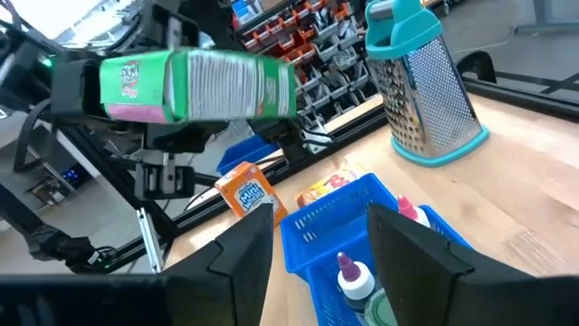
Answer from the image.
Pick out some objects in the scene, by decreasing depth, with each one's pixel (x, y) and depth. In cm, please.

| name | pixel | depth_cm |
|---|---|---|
| orange storage bin | [294, 57] | 211.4 |
| orange storage bin | [308, 51] | 210.0 |
| orange storage bin | [285, 44] | 209.7 |
| orange storage bin | [306, 34] | 205.9 |
| orange storage bin | [276, 25] | 204.7 |
| orange storage bin | [289, 17] | 203.7 |
| orange storage bin | [342, 13] | 203.3 |
| orange snack box | [245, 187] | 49.6 |
| orange snack box | [348, 172] | 48.1 |
| blue plastic basket | [313, 236] | 44.0 |
| blue plastic bin | [316, 230] | 43.8 |
| metal box grater | [431, 116] | 42.1 |
| blue plastic bin | [329, 305] | 29.5 |
| white bottle | [356, 282] | 23.3 |

